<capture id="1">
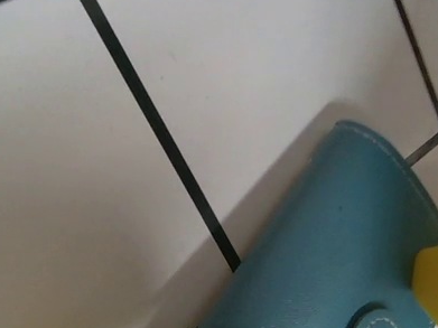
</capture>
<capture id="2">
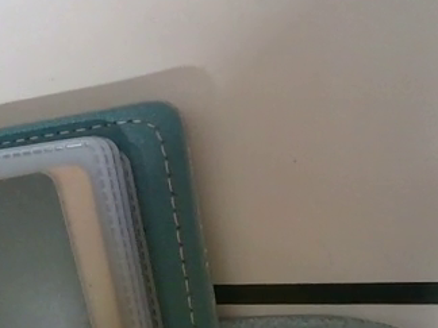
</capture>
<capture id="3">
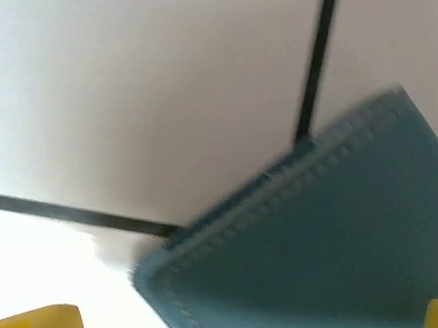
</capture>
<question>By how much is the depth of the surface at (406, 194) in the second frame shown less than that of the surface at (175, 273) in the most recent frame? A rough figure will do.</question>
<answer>22 mm</answer>
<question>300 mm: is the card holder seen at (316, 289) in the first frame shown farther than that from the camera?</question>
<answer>nope</answer>
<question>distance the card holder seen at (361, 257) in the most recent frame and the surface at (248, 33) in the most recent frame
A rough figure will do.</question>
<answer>about 59 mm</answer>
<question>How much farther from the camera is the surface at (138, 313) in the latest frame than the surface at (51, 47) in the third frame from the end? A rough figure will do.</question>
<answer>20 mm</answer>
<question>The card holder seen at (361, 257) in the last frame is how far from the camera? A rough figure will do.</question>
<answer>about 108 mm</answer>
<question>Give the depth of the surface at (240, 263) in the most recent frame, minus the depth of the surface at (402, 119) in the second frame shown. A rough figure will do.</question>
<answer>22 mm</answer>
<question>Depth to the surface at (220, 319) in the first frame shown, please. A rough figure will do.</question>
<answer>about 110 mm</answer>
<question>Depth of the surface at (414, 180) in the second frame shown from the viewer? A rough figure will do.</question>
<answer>about 89 mm</answer>
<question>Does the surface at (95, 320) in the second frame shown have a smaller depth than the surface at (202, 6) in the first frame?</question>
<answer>yep</answer>
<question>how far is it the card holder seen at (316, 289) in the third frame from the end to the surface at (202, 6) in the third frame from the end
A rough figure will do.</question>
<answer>about 83 mm</answer>
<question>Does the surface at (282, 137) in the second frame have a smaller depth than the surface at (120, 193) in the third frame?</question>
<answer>yep</answer>
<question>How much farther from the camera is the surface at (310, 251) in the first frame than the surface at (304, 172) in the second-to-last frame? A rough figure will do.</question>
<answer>27 mm</answer>
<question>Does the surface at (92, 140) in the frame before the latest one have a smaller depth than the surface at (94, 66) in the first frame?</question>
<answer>yep</answer>
